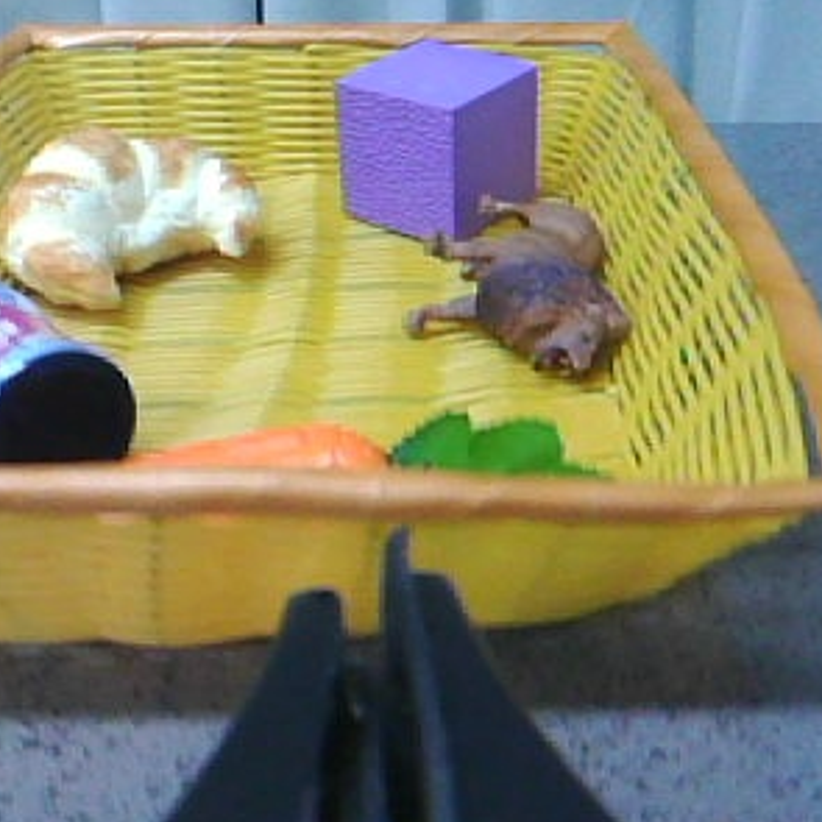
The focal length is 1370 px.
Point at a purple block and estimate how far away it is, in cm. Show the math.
Position in the image: (441, 115)
Edges: (341, 137), (536, 137)
Apparent span = 536 - 341 = 195 px
Real span ≈ 7.9 cm
Depth = focal length * real span / apparent span = 1370 * 7.9 / 195 = 55.5 cm
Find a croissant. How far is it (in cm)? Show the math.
Position in the image: (107, 204)
Edges: (1, 254), (232, 164)
Apparent span = sqrt((232 - 1)^2 + (254 - 164)^2) = 248 px
Real span ≈ 9.4 cm
Depth = focal length * real span / apparent span = 1370 * 9.4 / 248 = 51.9 cm
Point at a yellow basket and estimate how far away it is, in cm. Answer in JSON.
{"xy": [737, 441], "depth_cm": 33.8}
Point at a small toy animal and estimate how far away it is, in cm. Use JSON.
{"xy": [539, 296], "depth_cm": 44.7}
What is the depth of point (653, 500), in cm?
27.4
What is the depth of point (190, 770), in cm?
29.2
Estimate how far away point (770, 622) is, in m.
0.338
